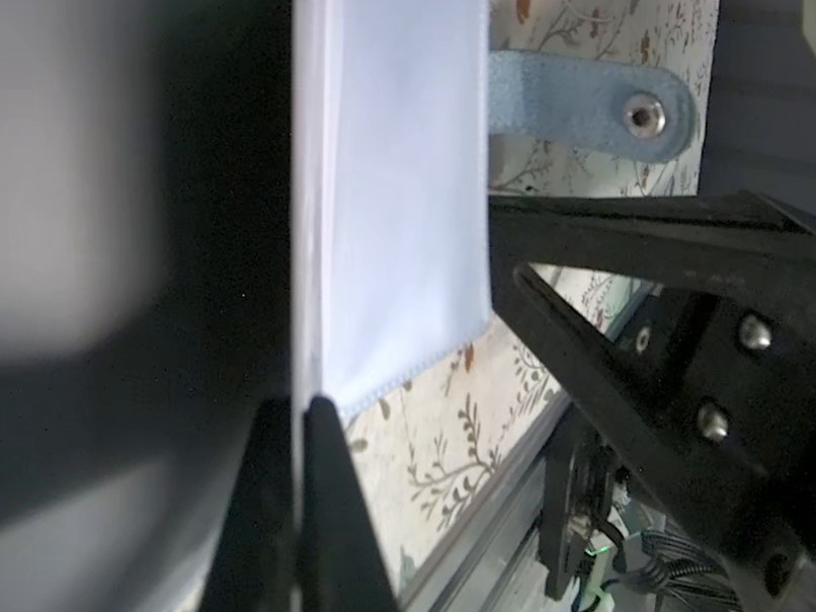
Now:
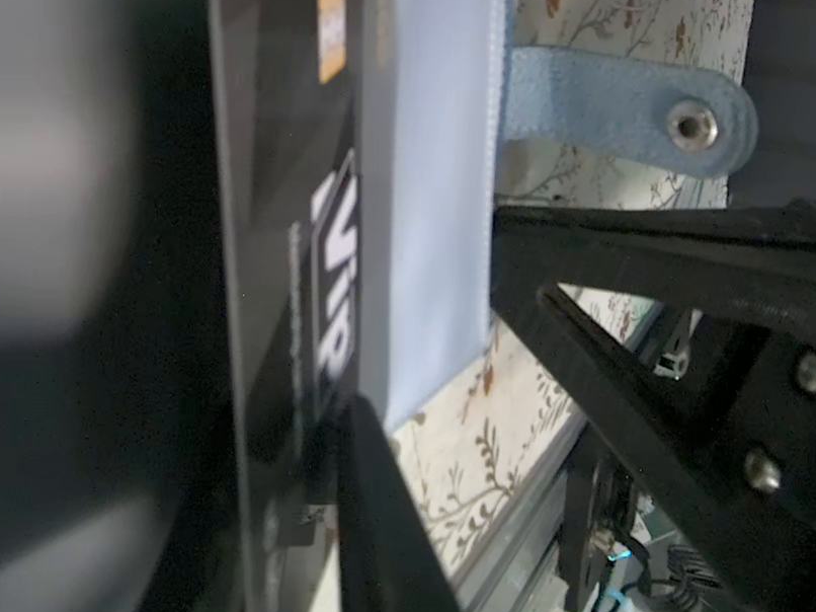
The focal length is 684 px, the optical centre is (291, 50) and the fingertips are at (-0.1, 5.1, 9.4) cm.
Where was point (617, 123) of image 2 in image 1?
[580, 116]
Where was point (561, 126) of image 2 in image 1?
[532, 121]
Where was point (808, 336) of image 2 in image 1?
[748, 300]
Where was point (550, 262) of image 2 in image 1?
[523, 244]
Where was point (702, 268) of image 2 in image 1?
[656, 243]
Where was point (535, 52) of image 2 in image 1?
[508, 55]
